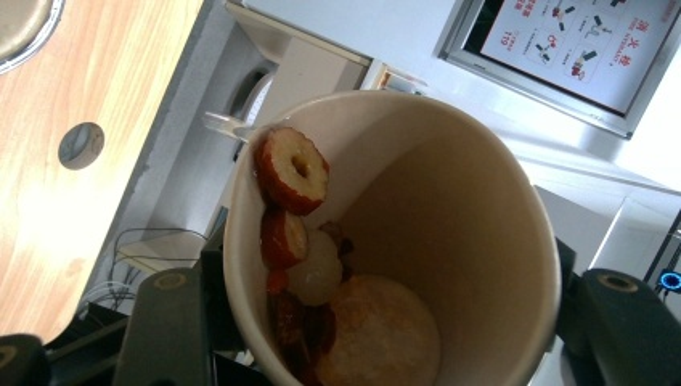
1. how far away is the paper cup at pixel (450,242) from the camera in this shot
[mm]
118 mm.
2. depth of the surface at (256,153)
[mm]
84 mm.
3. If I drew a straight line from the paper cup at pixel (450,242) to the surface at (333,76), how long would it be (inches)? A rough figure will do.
56 in.
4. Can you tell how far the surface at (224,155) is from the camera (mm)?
2066 mm.
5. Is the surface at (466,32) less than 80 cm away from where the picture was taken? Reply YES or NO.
NO.
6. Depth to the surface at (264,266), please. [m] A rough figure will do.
0.09 m.
